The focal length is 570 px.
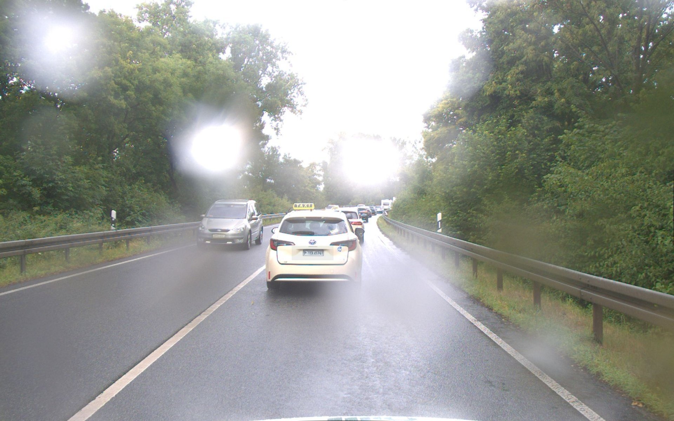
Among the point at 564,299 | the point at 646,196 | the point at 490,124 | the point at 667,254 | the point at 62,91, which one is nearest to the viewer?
the point at 667,254

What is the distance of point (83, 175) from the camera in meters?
20.8

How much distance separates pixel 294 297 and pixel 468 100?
14.1 meters

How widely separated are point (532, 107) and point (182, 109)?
15.2 m

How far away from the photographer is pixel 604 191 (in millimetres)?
10131

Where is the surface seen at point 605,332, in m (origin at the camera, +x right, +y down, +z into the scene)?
(3.05, 1.39, 6.58)

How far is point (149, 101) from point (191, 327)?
20561mm

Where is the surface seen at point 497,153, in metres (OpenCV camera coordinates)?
(4.93, -1.63, 18.06)

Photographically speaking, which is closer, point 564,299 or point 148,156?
point 564,299

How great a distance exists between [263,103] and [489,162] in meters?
54.1

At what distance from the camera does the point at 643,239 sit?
843 cm

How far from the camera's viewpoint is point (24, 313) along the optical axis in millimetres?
8053

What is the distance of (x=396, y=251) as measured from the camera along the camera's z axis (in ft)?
66.2

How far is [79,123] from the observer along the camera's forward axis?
69.3 feet

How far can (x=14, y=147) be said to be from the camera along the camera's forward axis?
66.5 feet

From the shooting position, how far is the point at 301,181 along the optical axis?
3141 inches

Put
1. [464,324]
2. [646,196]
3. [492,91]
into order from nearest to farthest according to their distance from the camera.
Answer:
[464,324] < [646,196] < [492,91]

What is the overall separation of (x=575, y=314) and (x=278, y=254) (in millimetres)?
4756

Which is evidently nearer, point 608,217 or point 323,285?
point 323,285

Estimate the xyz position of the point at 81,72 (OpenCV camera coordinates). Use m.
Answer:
(-10.04, -4.96, 21.82)

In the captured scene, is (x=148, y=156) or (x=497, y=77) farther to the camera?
(x=148, y=156)

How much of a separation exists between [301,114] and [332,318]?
65.6m

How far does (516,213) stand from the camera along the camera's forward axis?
17.8 metres
